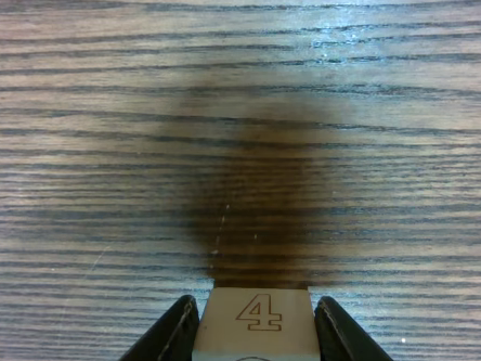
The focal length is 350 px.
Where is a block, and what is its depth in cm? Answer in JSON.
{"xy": [257, 344], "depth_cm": 8.0}
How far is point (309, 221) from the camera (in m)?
0.105
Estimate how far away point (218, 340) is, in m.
0.081
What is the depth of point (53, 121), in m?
0.103
